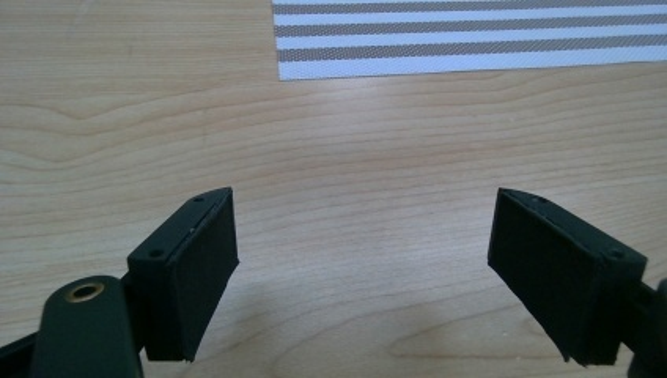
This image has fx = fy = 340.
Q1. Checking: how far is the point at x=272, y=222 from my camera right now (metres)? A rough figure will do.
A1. approx. 0.14 m

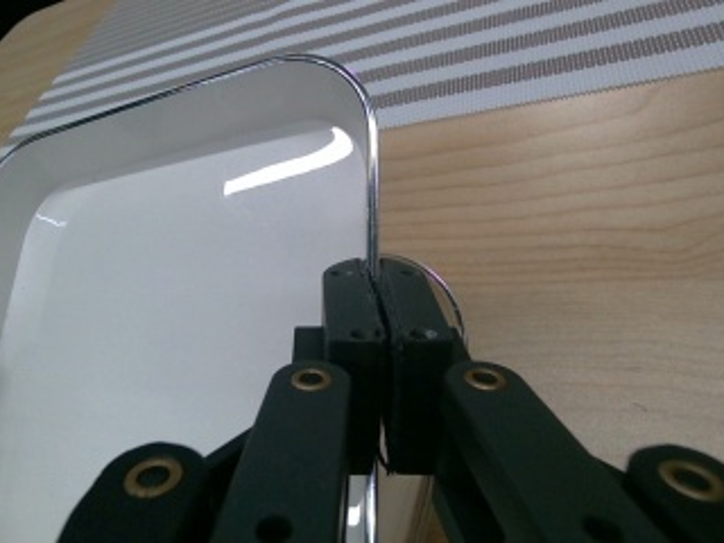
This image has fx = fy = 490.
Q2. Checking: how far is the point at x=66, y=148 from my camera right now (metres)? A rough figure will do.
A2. approx. 0.17 m

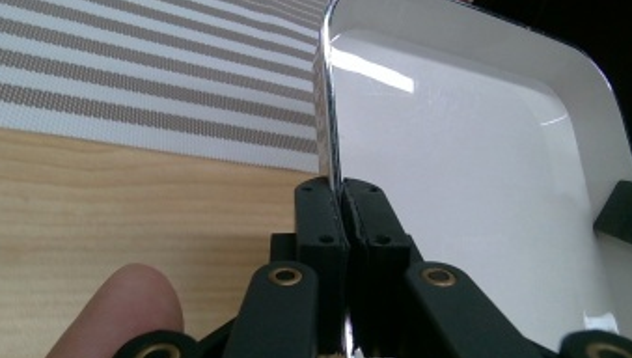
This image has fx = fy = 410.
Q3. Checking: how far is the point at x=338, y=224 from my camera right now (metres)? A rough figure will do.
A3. approx. 0.08 m

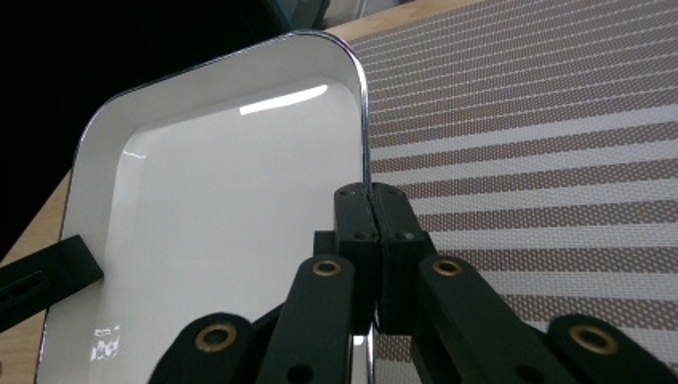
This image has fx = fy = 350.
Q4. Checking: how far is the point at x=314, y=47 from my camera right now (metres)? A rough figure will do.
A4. approx. 0.13 m

